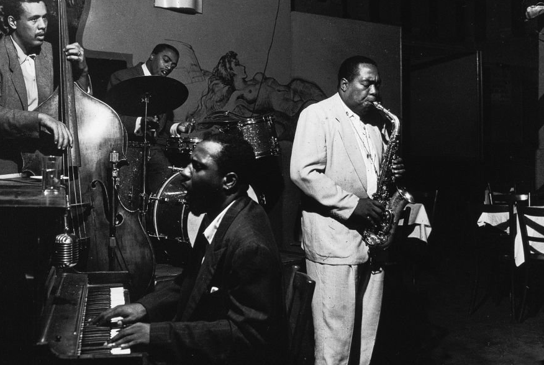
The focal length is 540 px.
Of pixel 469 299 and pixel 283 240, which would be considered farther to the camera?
pixel 469 299

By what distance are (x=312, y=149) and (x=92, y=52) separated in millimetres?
1428

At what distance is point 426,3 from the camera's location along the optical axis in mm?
4679

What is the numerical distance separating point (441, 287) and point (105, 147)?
3.71 meters

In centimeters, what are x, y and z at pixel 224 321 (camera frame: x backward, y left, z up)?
(-177, 16, -46)

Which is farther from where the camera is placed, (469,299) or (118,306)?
(469,299)

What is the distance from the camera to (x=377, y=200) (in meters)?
2.97

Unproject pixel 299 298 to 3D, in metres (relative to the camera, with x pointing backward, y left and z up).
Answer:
(-1.89, -0.10, -0.41)

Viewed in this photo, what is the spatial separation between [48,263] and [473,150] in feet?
14.2

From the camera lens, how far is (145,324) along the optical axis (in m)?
1.76

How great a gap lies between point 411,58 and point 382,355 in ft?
10.1

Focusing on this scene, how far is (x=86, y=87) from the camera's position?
2936 millimetres

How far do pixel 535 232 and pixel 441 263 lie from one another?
1.53 metres

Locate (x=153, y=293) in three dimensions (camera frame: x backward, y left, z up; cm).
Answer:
(-210, 47, -44)

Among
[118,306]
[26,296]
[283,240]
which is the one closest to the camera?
[26,296]

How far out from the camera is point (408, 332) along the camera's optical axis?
13.0ft

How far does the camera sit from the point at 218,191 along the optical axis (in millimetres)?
1980

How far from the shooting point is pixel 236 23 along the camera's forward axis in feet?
11.6

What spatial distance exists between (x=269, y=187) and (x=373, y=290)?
1382mm

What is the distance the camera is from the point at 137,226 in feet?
9.40

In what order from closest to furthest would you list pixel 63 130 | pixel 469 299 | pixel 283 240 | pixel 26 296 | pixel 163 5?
pixel 26 296 → pixel 63 130 → pixel 163 5 → pixel 283 240 → pixel 469 299

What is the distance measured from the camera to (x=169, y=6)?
3.31 metres

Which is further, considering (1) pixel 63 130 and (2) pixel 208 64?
(2) pixel 208 64
